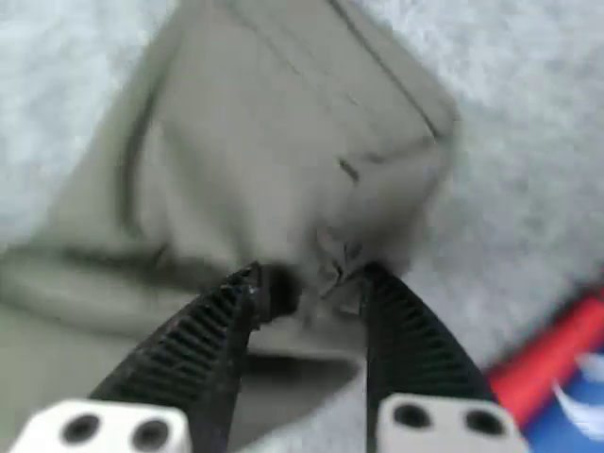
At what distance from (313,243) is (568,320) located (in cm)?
8.0

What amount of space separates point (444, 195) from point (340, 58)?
0.166 feet

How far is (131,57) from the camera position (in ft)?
0.375

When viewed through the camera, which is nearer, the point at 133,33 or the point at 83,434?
the point at 83,434

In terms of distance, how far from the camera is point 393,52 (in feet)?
0.354

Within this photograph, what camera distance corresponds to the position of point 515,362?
141mm

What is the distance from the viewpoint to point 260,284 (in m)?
0.126

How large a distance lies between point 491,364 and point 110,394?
0.131 m

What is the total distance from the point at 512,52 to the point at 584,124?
0.096ft

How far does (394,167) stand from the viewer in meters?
0.119

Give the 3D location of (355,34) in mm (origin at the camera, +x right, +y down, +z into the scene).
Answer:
(14, -46, 107)

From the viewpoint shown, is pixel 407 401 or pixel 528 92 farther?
pixel 528 92

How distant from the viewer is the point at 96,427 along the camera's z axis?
0.073 metres

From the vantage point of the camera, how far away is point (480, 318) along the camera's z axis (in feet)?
0.487

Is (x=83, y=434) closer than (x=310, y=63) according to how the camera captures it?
Yes

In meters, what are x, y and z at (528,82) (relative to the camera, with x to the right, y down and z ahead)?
(0.059, -0.036, 0.111)

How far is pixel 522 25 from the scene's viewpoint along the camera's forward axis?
0.344 ft
